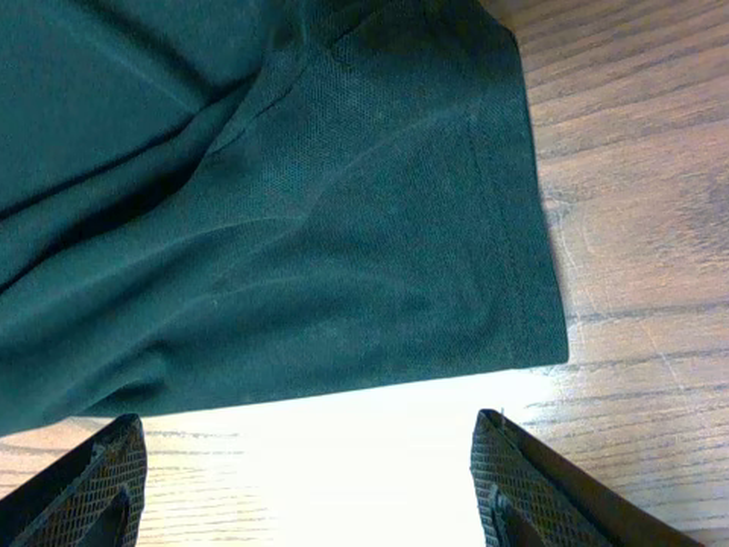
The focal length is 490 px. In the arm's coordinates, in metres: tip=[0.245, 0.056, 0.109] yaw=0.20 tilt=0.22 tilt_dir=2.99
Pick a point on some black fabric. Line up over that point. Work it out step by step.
Black fabric: at (183, 202)
Going straight down, the gripper lands at: (367, 256)
Error right in the image ≈ -0.076 m
Error up in the image ≈ 0.021 m
Image right, in the arm's axes = (cos(yaw), sin(yaw)) = (cos(0.20), sin(0.20)) = (0.980, 0.199)
Image up, in the arm's axes = (-sin(yaw), cos(yaw)) = (-0.199, 0.980)
Move = error right × image right + error up × image up = -0.076 × (0.980, 0.199) + 0.021 × (-0.199, 0.980) = (-0.079, 0.005) m
New position = tip + move = (0.245, 0.056) + (-0.079, 0.005) = (0.166, 0.061) m
Distance to move = √((-0.079)² + 0.005²) = 0.079 m
Lined up already (within 0.02 m)? 0.079 ≥ 0.02, so no
